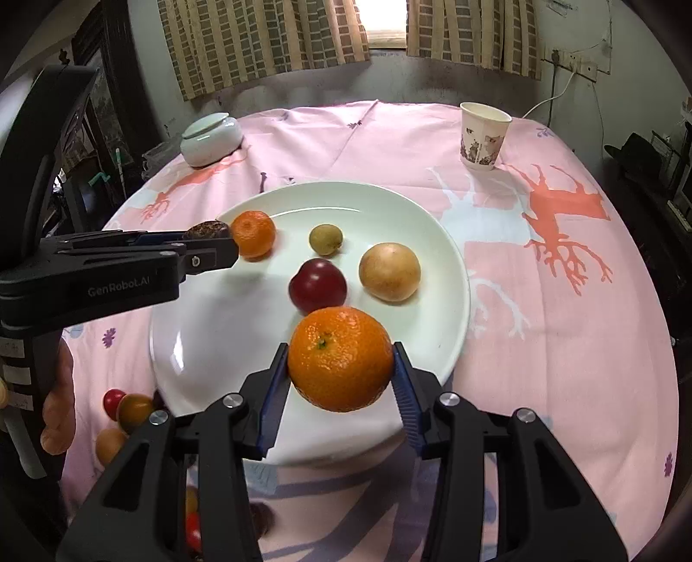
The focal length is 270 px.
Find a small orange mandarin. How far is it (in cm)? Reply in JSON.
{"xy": [340, 350], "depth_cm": 9.7}
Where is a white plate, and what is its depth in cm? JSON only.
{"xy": [229, 320], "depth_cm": 20.7}
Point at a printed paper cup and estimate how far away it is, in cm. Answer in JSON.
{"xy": [484, 123], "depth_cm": 24.9}
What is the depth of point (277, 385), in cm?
8.8
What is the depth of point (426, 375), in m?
0.089
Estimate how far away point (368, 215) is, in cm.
24.5
